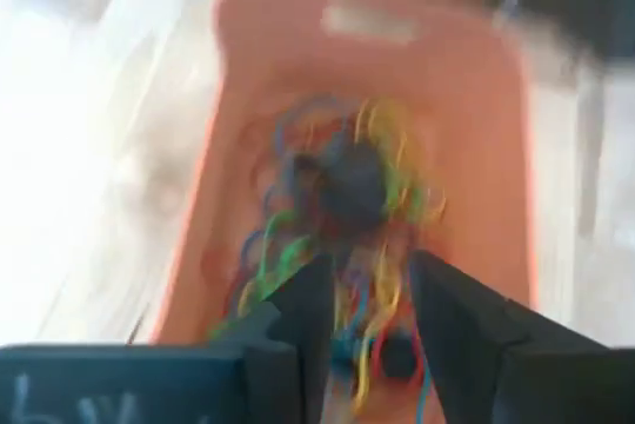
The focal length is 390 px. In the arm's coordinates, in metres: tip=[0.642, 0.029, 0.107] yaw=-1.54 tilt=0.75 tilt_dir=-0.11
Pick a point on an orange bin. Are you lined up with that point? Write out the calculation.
Orange bin: at (416, 53)
Spot straight below the gripper: (326, 320)
Error right in the picture ~ 0.040 m
Error up in the picture ~ 0.131 m
Picture right, in the arm's axes = (cos(yaw), sin(yaw)) = (cos(-1.54), sin(-1.54)) = (0.031, -1.000)
Picture up, in the arm's axes = (-sin(yaw), cos(yaw)) = (1.000, 0.031)
Move = error right * picture right + error up * picture up = 0.040 * (0.031, -1.000) + 0.131 * (1.000, 0.031) = (0.132, -0.036) m
Target = tip + move = (0.642, 0.029) + (0.132, -0.036) = (0.774, -0.007) m
Distance to move = sqrt(0.132**2 + (-0.036)**2) = 0.137 m
Lined up (within 0.02 m)? 0.137 >= 0.02, so no
